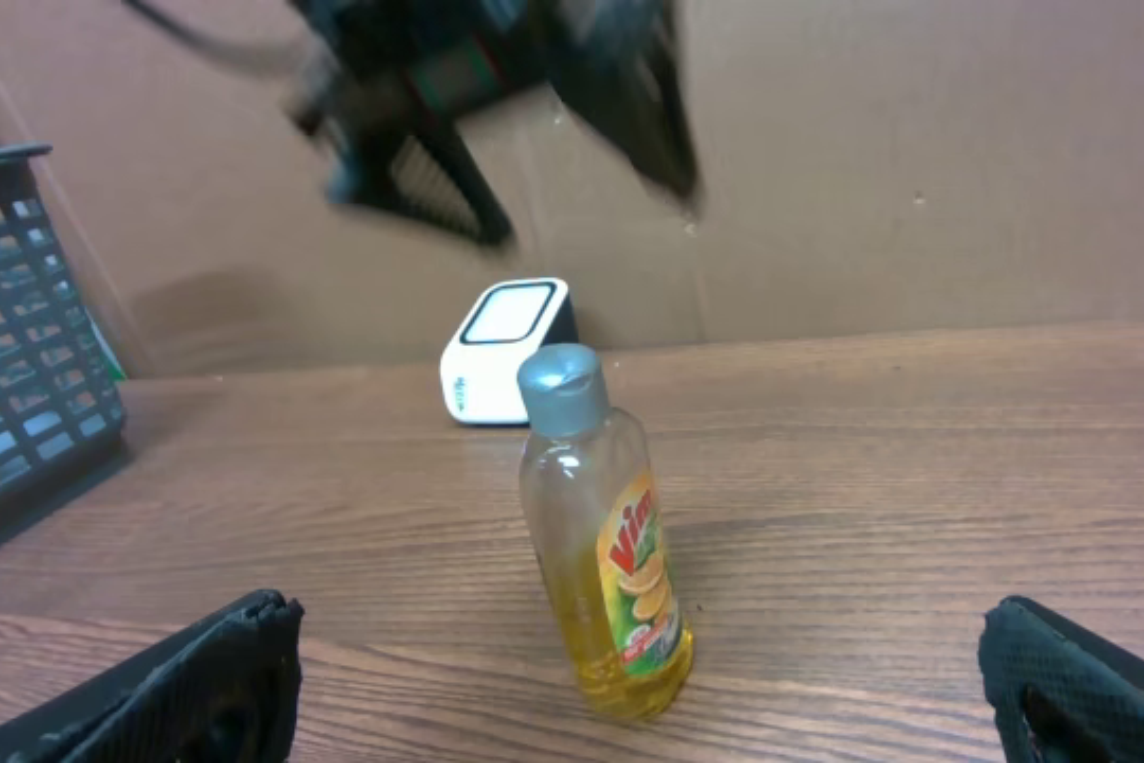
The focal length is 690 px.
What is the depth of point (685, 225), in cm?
60.9
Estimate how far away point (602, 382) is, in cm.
25.2
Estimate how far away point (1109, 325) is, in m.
0.540
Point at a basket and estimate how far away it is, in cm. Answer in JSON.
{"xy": [54, 403], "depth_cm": 57.1}
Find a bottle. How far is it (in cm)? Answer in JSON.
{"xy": [590, 497], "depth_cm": 25.4}
